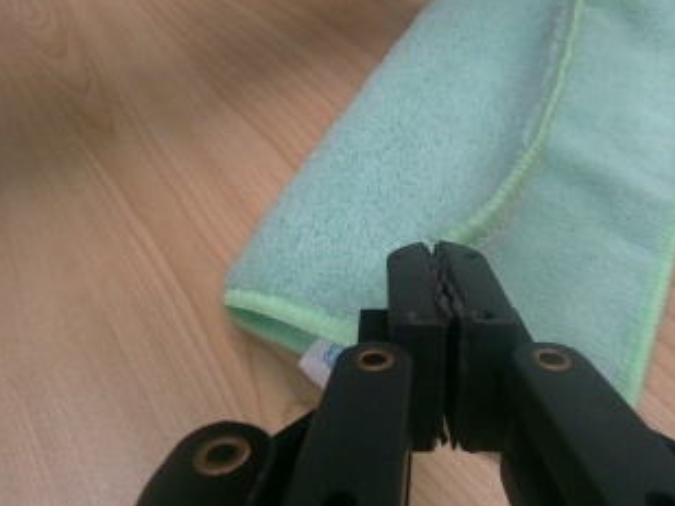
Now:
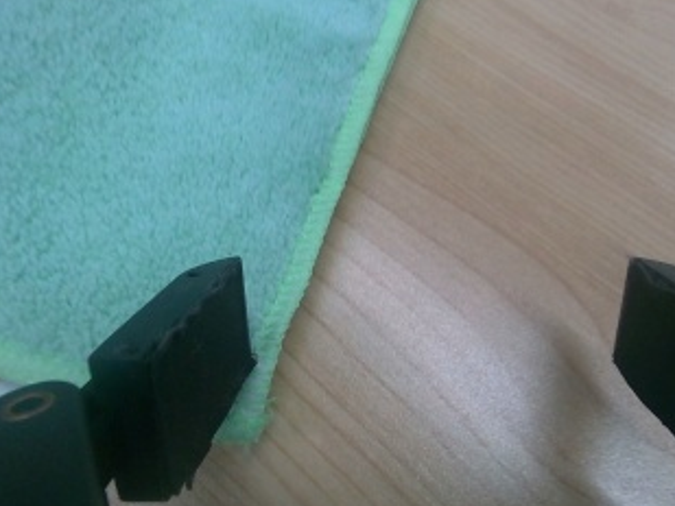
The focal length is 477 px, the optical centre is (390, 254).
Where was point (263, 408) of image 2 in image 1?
hidden
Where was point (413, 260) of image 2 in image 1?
out of view
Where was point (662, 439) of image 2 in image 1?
out of view
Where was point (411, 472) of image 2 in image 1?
out of view
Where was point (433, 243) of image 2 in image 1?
out of view
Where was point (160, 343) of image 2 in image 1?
on the gripper
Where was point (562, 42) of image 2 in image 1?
out of view
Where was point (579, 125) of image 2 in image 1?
out of view
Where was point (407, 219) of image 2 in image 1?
out of view
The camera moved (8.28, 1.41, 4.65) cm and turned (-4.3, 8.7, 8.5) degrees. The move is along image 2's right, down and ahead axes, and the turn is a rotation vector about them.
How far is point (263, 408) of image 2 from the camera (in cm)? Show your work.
In image 1: hidden, so can't triangulate
Estimated depth ≈ 10.6 cm
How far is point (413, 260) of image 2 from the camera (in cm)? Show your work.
In image 1: out of view, so can't triangulate
Estimated depth ≈ 12.6 cm
